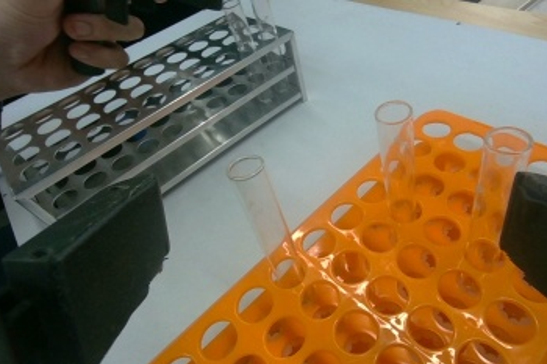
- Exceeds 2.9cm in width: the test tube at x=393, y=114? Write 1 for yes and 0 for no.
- 0
